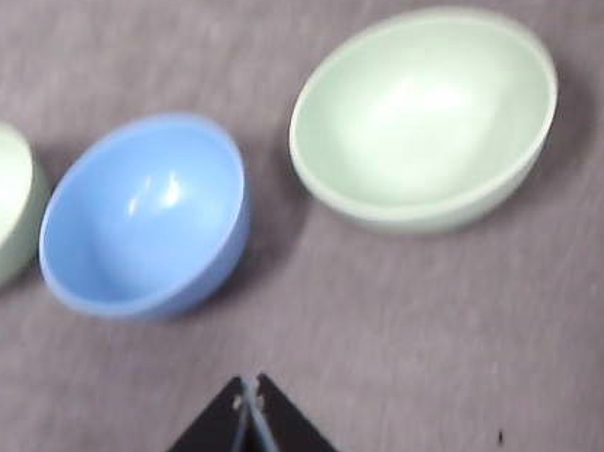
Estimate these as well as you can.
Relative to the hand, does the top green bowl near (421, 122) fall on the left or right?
It's right for the top green bowl near (421, 122).
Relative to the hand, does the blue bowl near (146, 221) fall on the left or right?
It's left for the blue bowl near (146, 221).
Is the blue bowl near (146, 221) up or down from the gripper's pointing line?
You'd move down.
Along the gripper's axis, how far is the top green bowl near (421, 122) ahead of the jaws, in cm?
29.1 cm from the fingertips.
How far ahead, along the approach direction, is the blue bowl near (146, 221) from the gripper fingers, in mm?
It's 314 mm.
